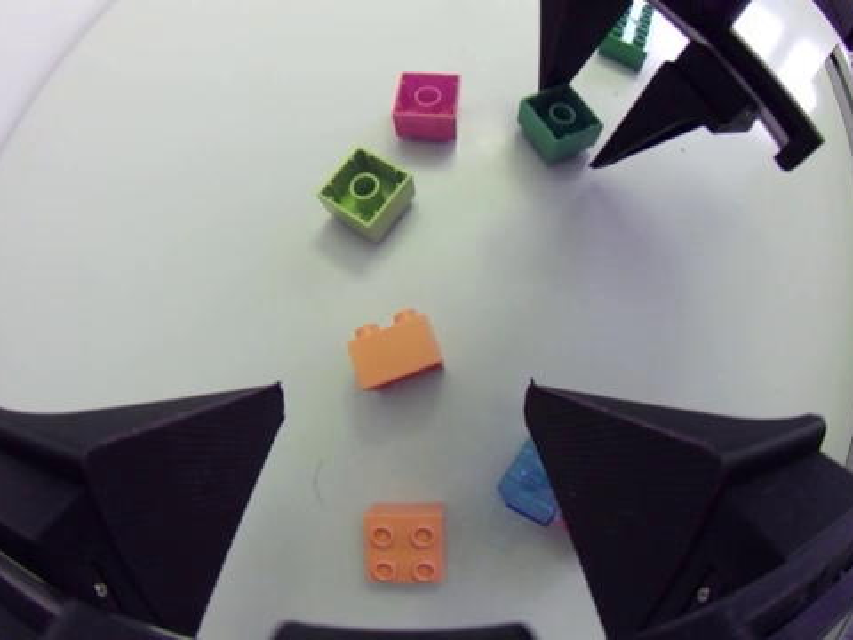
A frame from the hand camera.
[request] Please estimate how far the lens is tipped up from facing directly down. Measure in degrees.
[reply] 12°
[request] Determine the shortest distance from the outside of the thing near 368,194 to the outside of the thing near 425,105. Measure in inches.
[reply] 0.8 inches
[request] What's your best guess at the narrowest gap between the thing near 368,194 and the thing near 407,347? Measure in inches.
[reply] 1.6 inches
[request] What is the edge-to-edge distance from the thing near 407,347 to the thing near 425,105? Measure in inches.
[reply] 3.7 inches
